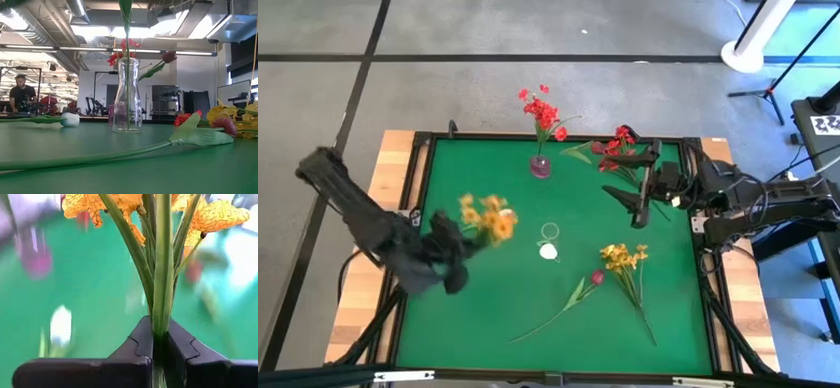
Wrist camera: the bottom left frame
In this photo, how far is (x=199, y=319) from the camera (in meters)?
0.395

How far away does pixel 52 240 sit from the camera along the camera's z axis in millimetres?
504

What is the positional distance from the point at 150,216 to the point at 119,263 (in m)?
0.384

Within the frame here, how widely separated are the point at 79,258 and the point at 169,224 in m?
0.429

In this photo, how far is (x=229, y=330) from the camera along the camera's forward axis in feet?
1.258

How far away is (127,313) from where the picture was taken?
38.6cm

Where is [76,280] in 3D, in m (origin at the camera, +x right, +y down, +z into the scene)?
(-0.127, -0.025, 0.428)

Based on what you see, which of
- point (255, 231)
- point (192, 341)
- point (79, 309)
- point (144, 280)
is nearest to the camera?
point (192, 341)

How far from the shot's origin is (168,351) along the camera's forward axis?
7.2 centimetres

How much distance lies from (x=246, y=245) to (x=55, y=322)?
643 millimetres

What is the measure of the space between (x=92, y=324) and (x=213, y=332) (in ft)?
0.865

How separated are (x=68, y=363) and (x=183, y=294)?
42.3 centimetres

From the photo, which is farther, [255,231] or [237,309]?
[255,231]

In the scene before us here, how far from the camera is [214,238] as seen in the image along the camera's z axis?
589 millimetres

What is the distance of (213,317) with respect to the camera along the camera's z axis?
1.317 ft

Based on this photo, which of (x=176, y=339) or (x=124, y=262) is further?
(x=124, y=262)

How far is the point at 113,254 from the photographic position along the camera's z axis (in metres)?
0.495

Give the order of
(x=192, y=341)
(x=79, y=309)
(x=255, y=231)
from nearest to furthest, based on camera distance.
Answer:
(x=192, y=341) < (x=79, y=309) < (x=255, y=231)

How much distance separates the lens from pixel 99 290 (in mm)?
417

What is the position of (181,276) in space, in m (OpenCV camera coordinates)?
(0.142, -0.040, 0.467)

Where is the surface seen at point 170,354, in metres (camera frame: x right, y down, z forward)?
(0.017, 0.025, 0.068)

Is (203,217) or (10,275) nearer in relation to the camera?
(203,217)

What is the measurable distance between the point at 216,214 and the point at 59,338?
33.4 cm
